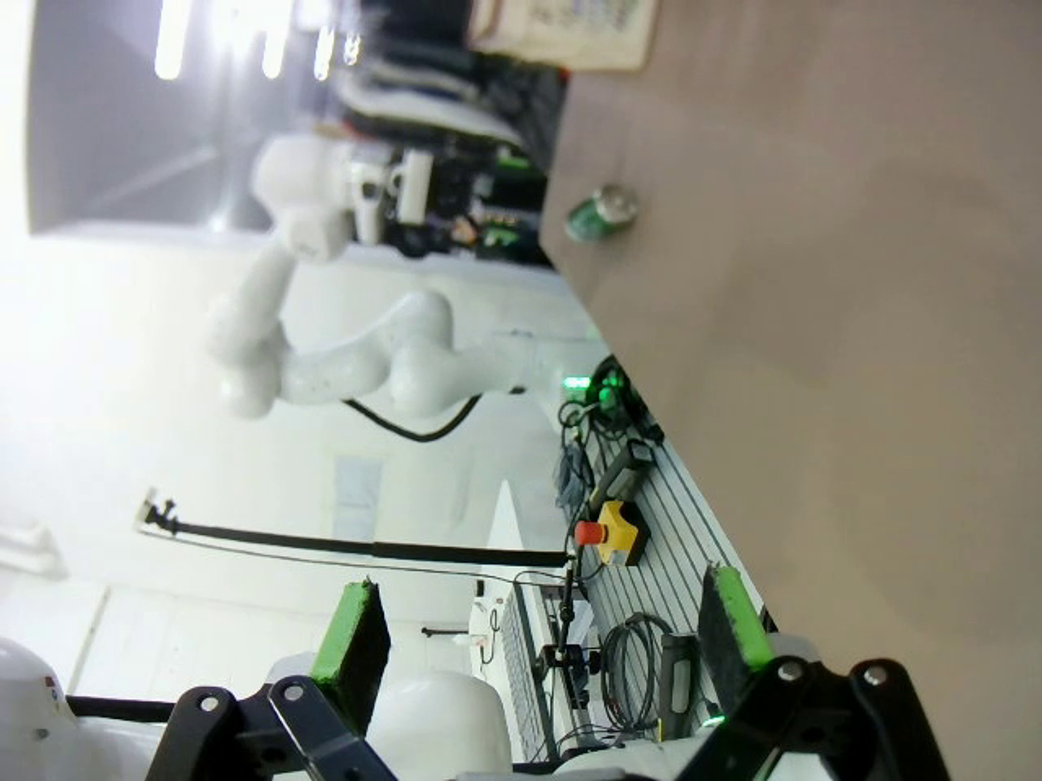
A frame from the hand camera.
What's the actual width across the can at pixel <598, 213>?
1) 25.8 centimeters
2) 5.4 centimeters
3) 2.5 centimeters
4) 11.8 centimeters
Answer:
2) 5.4 centimeters
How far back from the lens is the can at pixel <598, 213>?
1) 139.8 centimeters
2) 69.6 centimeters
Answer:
2) 69.6 centimeters
